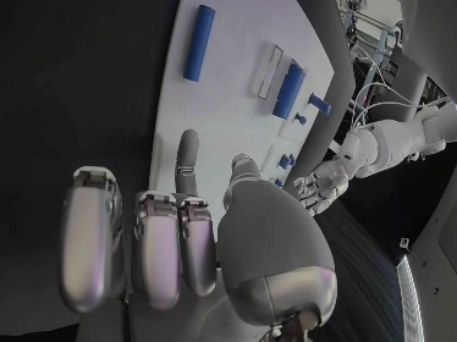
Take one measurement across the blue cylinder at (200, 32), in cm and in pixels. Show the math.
Real size: about 5.0 cm
Edge pixels: (190, 80), (207, 6)
Apparent size = sqrt((207 - 190)^2 + (80 - 6)^2) = 76 px
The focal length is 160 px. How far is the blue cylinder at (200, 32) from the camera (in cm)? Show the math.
Distance = focal length * real size / apparent size = 160 * 5.0 / 76 = 10.5 cm
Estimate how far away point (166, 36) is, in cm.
10.9
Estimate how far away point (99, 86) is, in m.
0.098
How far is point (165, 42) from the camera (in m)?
0.111
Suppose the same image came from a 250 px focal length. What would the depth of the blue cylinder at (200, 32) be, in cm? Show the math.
Distance = focal length * real size / apparent size = 250 * 5.0 / 76 = 16.4 cm
